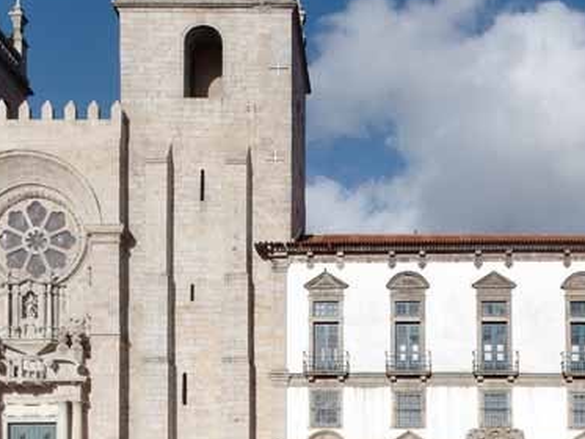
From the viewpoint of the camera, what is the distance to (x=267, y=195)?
137 feet

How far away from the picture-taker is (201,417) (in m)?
40.4

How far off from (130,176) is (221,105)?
3.89 m

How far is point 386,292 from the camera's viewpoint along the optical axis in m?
40.0

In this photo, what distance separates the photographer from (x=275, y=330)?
40.1m

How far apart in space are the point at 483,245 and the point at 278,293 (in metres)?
6.79

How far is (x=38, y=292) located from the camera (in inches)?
1633

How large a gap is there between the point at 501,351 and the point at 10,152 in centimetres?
1741

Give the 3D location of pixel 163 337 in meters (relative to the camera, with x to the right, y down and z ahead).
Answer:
(-4.14, 3.81, 39.94)

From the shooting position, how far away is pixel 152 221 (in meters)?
40.7

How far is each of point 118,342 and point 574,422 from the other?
1469 cm

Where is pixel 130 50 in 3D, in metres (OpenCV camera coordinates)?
(-5.51, -5.75, 42.47)

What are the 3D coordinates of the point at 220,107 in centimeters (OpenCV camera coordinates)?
(-244, -380, 4215)

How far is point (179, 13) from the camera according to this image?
42542 millimetres

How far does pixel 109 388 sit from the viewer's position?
39797 mm

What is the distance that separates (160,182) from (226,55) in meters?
5.08

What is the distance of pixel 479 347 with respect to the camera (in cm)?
3943

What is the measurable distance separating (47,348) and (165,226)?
557 centimetres
